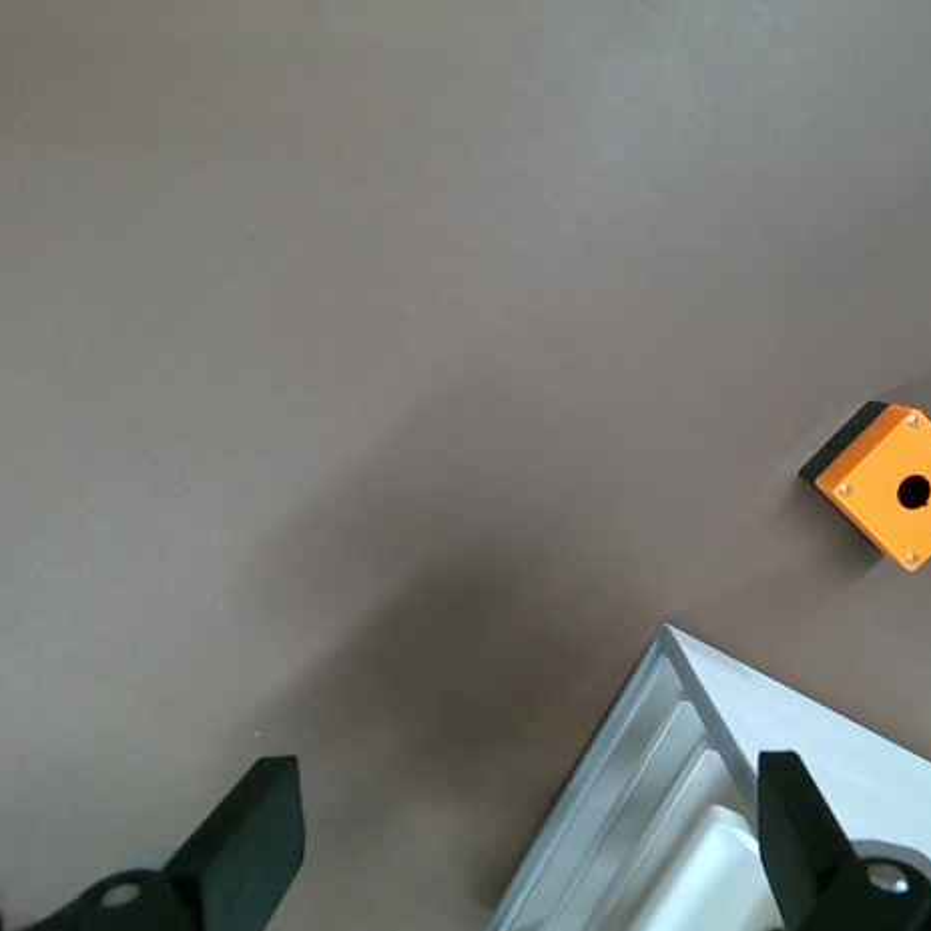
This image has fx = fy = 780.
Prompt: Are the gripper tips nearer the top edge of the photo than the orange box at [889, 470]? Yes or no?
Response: no

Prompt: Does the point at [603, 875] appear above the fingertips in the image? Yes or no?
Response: no

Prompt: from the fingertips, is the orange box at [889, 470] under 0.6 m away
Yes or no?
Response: yes

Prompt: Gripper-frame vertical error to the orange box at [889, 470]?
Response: up 0.033 m

